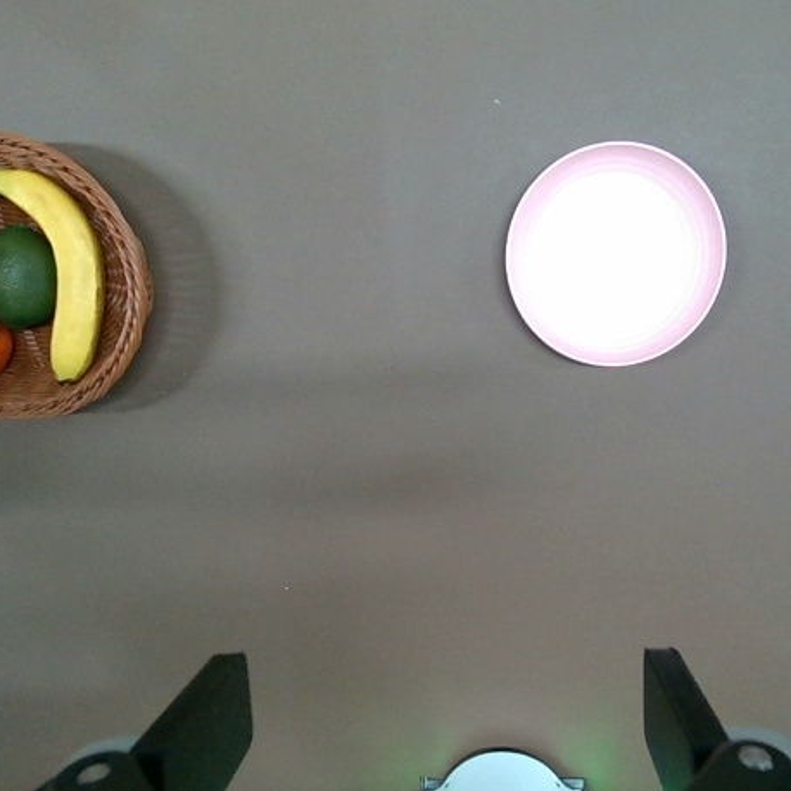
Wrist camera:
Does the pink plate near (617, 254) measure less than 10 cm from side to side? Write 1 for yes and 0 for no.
0

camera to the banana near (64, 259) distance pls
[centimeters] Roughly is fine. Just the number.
57

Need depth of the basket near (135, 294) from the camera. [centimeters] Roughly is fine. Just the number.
57

